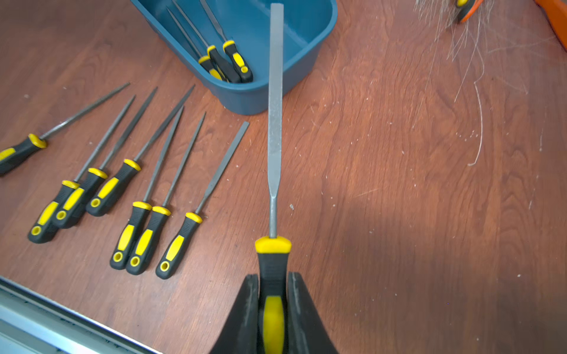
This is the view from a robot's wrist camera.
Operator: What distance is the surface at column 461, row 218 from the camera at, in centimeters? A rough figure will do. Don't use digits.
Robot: Twenty-three centimetres
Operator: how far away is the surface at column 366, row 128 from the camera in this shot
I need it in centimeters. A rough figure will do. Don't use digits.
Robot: Twenty-five centimetres
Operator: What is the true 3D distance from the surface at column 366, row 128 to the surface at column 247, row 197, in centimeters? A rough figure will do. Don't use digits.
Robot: Seventeen centimetres
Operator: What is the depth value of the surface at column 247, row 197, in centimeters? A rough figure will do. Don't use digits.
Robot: Twenty-two centimetres
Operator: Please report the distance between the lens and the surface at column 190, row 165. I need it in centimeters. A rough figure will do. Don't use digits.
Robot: Twenty-three centimetres
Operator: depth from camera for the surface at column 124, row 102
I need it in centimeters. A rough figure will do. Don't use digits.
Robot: Twenty-five centimetres
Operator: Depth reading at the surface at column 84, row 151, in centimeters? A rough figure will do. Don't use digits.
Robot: Twenty-three centimetres
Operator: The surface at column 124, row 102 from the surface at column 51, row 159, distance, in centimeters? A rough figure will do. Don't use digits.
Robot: Ten centimetres
